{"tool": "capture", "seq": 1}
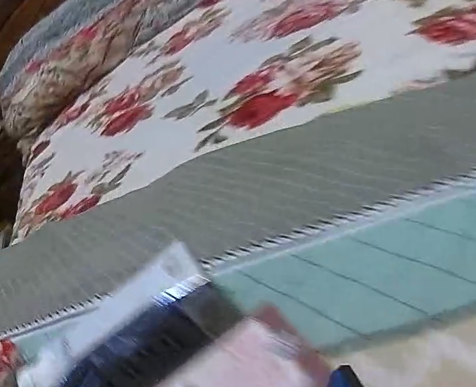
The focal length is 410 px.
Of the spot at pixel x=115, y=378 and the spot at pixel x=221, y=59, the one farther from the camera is the spot at pixel x=221, y=59.
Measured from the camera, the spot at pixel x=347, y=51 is 567 millimeters away.
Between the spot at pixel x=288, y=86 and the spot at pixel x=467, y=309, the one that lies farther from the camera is the spot at pixel x=288, y=86.
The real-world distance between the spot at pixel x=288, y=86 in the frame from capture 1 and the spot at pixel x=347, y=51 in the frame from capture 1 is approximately 107 millimeters.
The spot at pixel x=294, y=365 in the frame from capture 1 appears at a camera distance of 170 millimeters.
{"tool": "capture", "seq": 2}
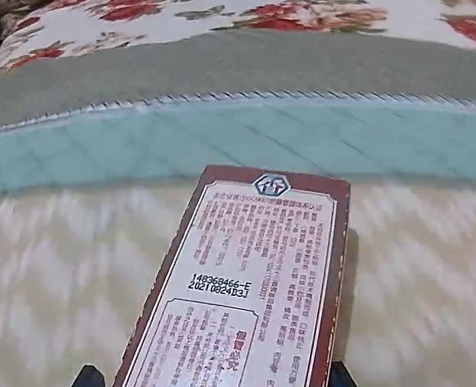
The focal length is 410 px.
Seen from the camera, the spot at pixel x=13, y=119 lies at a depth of 295 millimeters.
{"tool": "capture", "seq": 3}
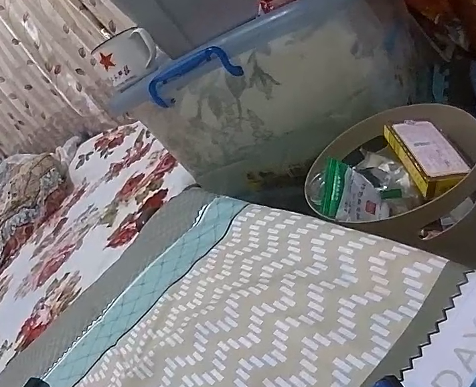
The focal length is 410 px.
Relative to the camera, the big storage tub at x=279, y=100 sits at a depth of 566 millimeters.
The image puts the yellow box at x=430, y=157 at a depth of 385 millimeters.
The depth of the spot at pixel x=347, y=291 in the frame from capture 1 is 216 millimeters.
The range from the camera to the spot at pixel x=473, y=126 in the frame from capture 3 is 399 millimeters.
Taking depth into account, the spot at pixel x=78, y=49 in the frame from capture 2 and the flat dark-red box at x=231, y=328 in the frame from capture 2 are 646 millimeters apart.
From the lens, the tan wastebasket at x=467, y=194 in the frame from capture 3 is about 353 millimeters away.
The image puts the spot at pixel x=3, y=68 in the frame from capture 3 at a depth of 1694 millimeters.
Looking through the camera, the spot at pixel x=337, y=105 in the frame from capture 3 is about 545 millimeters away.
